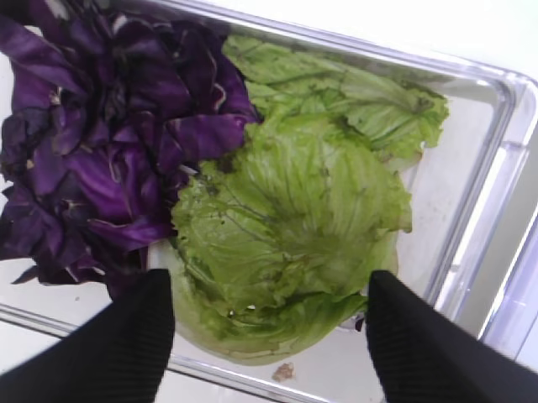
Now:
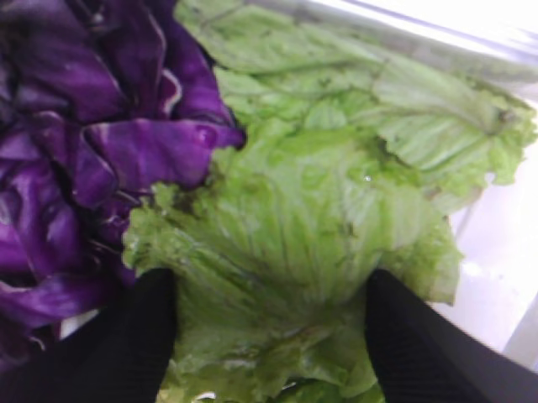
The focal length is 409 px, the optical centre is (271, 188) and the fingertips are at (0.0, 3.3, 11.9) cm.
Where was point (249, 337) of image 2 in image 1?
[271, 258]
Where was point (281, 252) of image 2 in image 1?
[285, 187]
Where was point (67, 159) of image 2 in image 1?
[153, 143]
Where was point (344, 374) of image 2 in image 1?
[334, 287]
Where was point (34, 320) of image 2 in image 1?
[131, 244]
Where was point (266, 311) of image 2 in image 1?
[281, 238]
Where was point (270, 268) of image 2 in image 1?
[280, 203]
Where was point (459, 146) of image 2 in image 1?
[397, 123]
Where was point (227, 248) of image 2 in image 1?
[253, 193]
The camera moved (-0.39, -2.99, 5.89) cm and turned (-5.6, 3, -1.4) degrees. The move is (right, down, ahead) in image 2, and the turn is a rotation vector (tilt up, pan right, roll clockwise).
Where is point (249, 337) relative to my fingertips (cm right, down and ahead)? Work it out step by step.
In image 1: (271, 258)
Lens distortion: small
Without the rotation = (271, 258) rotated by (5.6, -3, 1.4) degrees = (248, 217)
Shift in y = 217 - 337 = -120 px
Pixels from centre = 217 - 188 = 29 px
Depth = (focal length × move down - pixels from centre × move ahead) / shift = (409 × (-2.99) - 29 × 5.89) / (-120) = (-1222.91 - 170.81) / (-120) = -1393.72 / (-120) = 11.6 cm
Right of the camera = (x - centre x) × depth / focal length = (249 - 271) × 11.6 / 409 = -0.6 cm
Down from the camera = (y - centre y) × depth / focal length = (337 - 188) × 11.6 / 409 = 4.2 cm
From the fingertips = (right, down, depth) - fingertips = (-0.6, 4.2, 11.6) - (0.0, 3.3, 11.9) = (-0.6, 0.9, -0.3) cm
Would the fingertips close on that exact spot? yes
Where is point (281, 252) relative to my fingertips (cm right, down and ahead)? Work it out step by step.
In image 1: (285, 187)
Lens distortion: small
Without the rotation = (285, 187) rotated by (5.6, -3, 1.4) degrees = (264, 147)
Shift in y = 147 - 252 = -105 px
Pixels from centre = 147 - 188 = -41 px
Depth = (focal length × move down - pixels from centre × move ahead) / shift = (409 × (-2.99) - (-41) × 5.89) / (-105) = (-1222.91 - (-241.49)) / (-105) = -981.42 / (-105) = 9.3 cm
Right of the camera = (x - centre x) × depth / focal length = (281 - 271) × 9.3 / 409 = 0.2 cm
Down from the camera = (y - centre y) × depth / focal length = (252 - 188) × 9.3 / 409 = 1.5 cm
From the fingertips = (right, down, depth) - fingertips = (0.2, 1.5, 9.3) - (0.0, 3.3, 11.9) = (0.2, -1.8, -2.6) cm
Would the fingertips close on that exact spot? no
